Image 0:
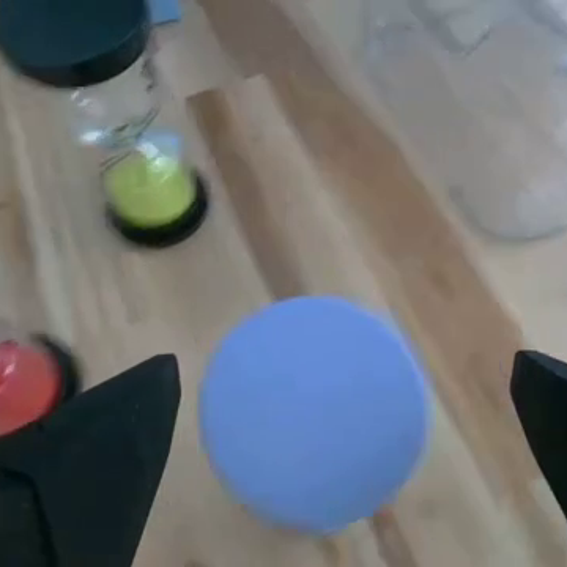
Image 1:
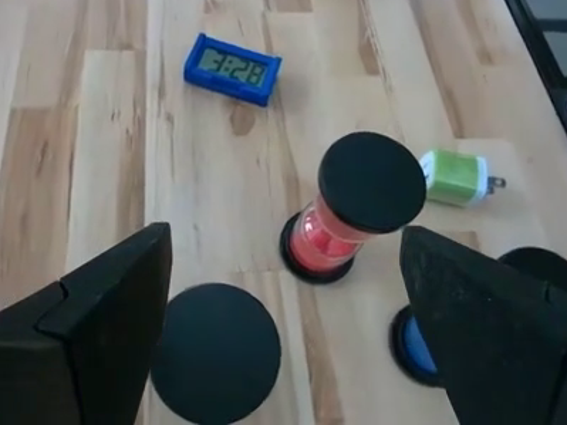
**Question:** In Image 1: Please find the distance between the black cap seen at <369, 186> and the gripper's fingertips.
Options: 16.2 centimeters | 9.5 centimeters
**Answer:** 9.5 centimeters

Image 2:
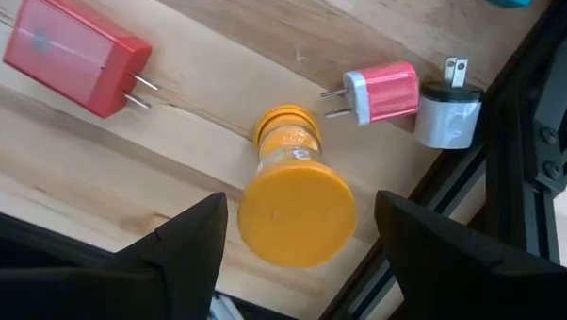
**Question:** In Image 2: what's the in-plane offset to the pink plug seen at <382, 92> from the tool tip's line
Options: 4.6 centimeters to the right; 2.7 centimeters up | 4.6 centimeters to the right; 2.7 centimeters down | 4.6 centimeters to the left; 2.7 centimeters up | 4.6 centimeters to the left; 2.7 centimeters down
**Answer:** 4.6 centimeters to the right; 2.7 centimeters up

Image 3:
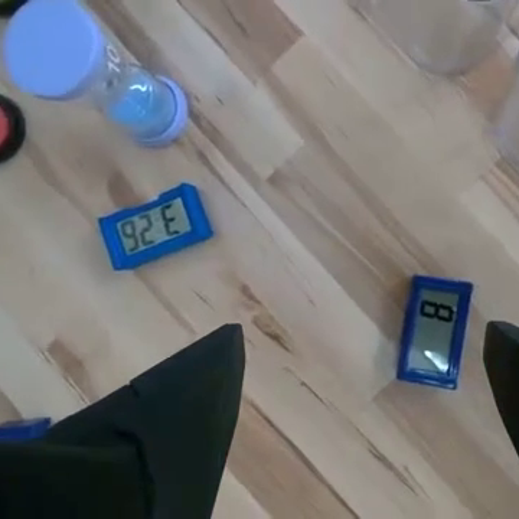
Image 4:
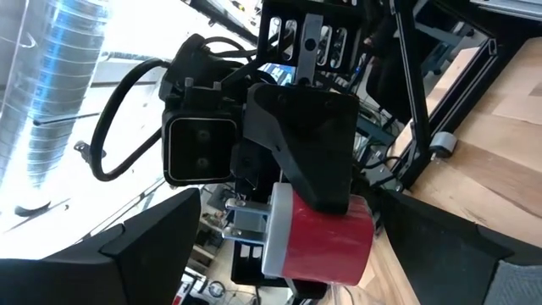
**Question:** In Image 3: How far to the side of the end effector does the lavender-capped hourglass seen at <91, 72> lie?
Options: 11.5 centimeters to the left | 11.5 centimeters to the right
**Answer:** 11.5 centimeters to the left

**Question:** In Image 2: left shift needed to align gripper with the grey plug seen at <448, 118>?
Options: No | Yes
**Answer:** No

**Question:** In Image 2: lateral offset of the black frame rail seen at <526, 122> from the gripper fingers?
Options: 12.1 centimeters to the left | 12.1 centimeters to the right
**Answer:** 12.1 centimeters to the right

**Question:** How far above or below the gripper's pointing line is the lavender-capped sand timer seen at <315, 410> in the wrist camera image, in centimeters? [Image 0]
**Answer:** 0.1 centimeters down

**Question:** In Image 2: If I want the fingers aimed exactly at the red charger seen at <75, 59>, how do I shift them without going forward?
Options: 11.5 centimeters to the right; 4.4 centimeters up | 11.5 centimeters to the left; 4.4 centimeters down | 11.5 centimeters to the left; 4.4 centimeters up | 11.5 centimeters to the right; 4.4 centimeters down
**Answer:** 11.5 centimeters to the left; 4.4 centimeters up

